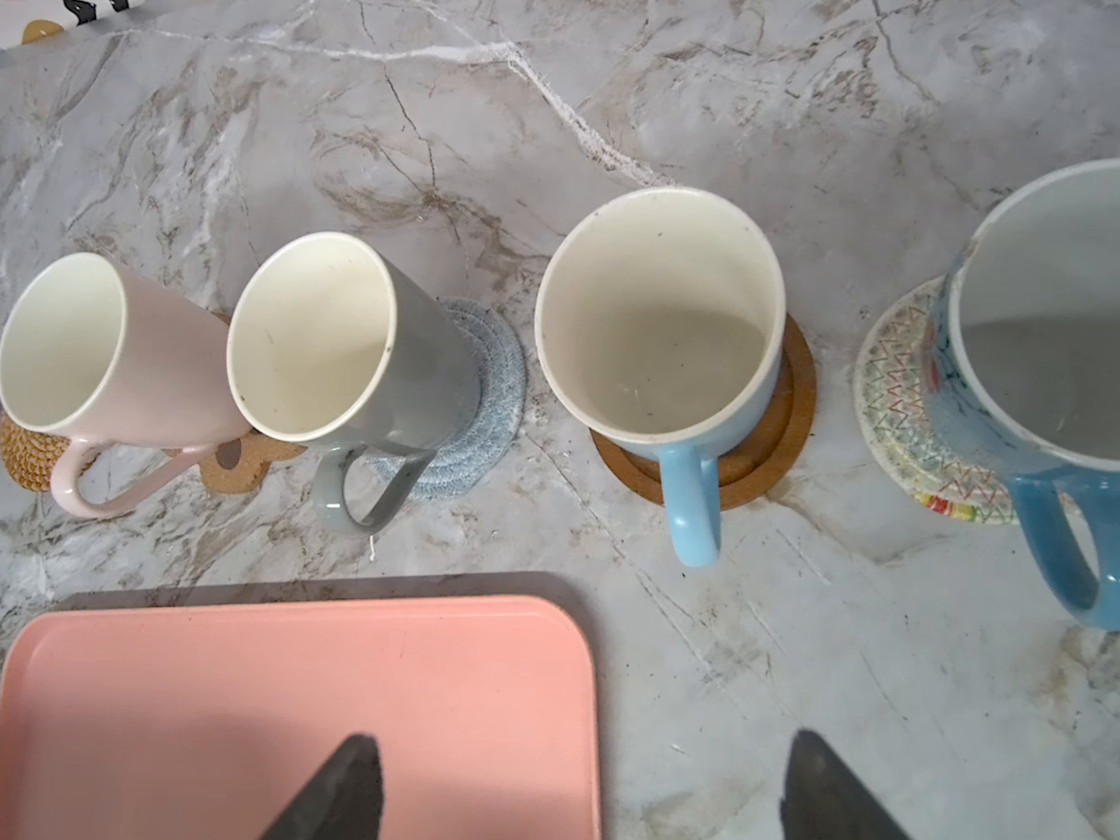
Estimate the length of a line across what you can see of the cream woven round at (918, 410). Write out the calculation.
Actual size ~ 9.0 cm
Edge pixels: (886, 309), (953, 519)
Size in pixels = sqrt((953 - 886)**2 + (519 - 309)**2) = 220 px
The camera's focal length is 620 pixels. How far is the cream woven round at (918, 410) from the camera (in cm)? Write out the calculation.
Distance from the camera = focal length * actual size / size in pixels = 620 * 9.0 / 220 = 25.4 cm
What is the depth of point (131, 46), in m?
0.500
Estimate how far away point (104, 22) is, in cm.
54.1
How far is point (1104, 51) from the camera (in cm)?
28.4
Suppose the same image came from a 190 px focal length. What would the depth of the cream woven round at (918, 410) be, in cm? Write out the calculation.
Distance from the camera = focal length * actual size / size in pixels = 190 * 9.0 / 220 = 7.8 cm
